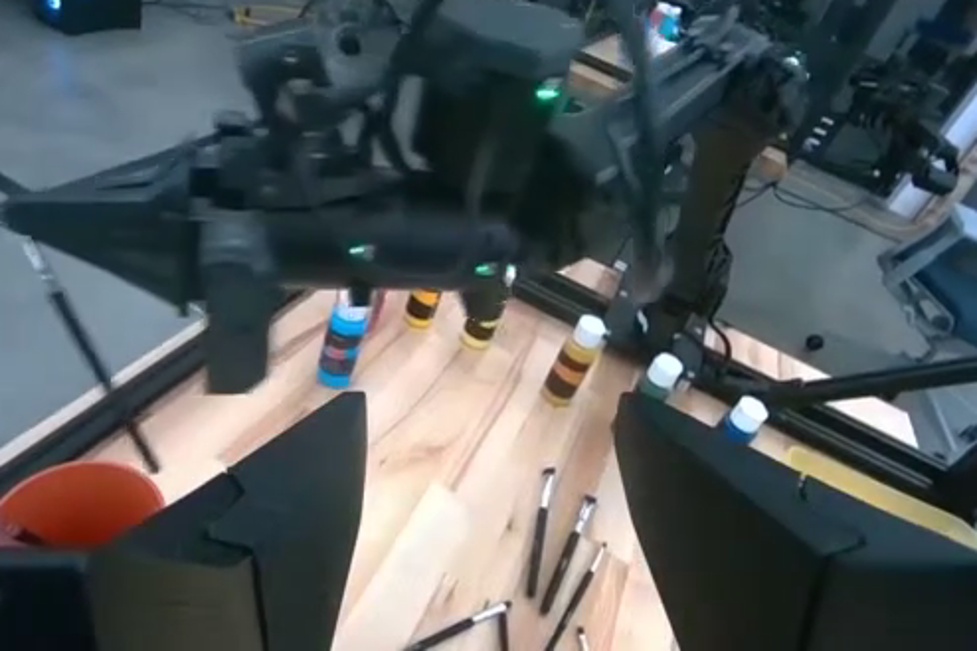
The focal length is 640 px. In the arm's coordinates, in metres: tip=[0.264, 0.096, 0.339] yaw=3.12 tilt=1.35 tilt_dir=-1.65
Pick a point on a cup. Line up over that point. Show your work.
Cup: pixel (60, 513)
Going straight down, the gripper lands: below the picture
Offset right in the picture ≈ -0.159 m
Offset up in the picture ≈ 0.145 m
Picture right, in the arm's axes = (cos(yaw), sin(yaw)) = (cos(3.12), sin(3.12)) = (-1.000, 0.022)
Picture up, in the arm's axes = (-sin(yaw), cos(yaw)) = (-0.022, -1.000)
Move = offset right × picture right + offset up × picture up = -0.159 × (-1.000, 0.022) + 0.145 × (-0.022, -1.000) = (0.156, -0.148) m
Target = tip + move = (0.264, 0.096) + (0.156, -0.148) = (0.420, -0.052) m
Distance to move = √(0.156² + (-0.148)²) = 0.215 m
Lined up to begin with (within 0.02 m)? 0.215 ≥ 0.02, so no
